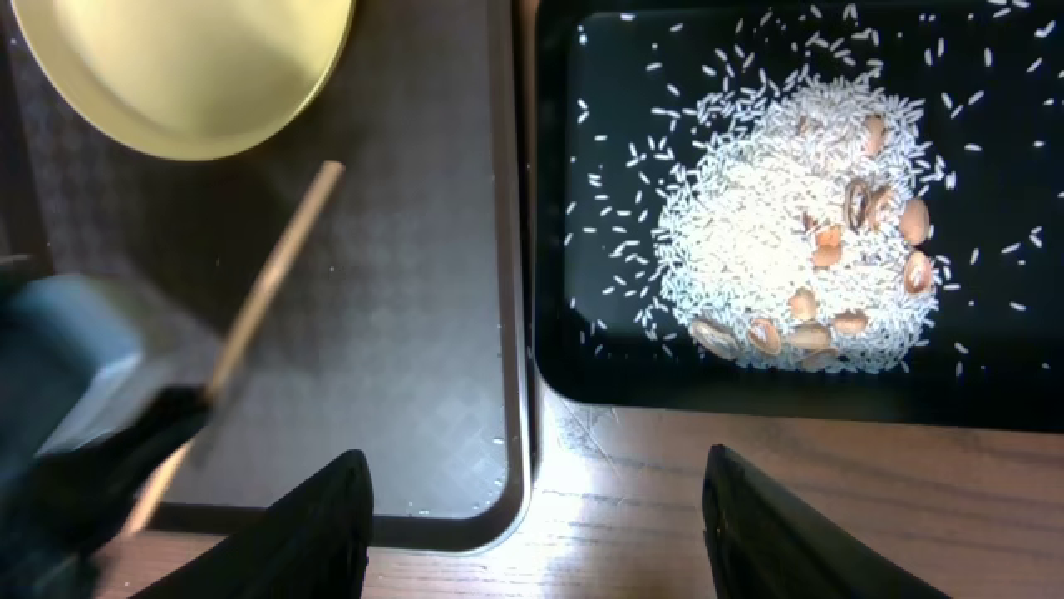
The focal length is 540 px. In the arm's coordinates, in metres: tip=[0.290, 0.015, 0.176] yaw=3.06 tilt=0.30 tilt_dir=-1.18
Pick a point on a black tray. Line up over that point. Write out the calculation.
Black tray: at (1003, 200)
Where the gripper would land: (579, 307)
Error right in the image ~ 0.186 m
Error up in the image ~ 0.055 m
Image right, in the arm's axes = (cos(yaw), sin(yaw)) = (cos(3.06), sin(3.06)) = (-0.997, 0.082)
Image up, in the arm's axes = (-sin(yaw), cos(yaw)) = (-0.082, -0.997)
Move = error right * image right + error up * image up = 0.186 * (-0.997, 0.082) + 0.055 * (-0.082, -0.997) = (-0.190, -0.040) m
Goal = tip + move = (0.290, 0.015) + (-0.190, -0.040) = (0.100, -0.025) m
Length of the move = sqrt((-0.190)**2 + (-0.040)**2) = 0.194 m
Lined up already (within 0.02 m)? 0.194 >= 0.02, so no
